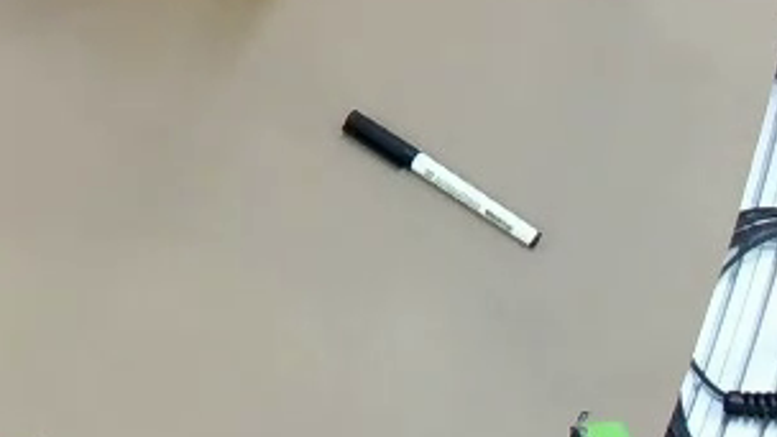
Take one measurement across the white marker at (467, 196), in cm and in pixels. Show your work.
True span ~ 13.7 cm
Opposite edges: (346, 118), (537, 241)
Span in the image = sqrt((537 - 346)**2 + (241 - 118)**2) = 227 px
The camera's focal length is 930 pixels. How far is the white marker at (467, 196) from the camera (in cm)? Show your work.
Distance from the camera = focal length * true span / span in the image = 930 * 13.7 / 227 = 56.1 cm
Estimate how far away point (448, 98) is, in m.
0.568
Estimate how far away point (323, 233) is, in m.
0.546
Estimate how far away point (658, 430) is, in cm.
47.0
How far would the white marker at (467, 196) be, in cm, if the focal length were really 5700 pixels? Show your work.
Distance from the camera = focal length * true span / span in the image = 5700 * 13.7 / 227 = 344.0 cm
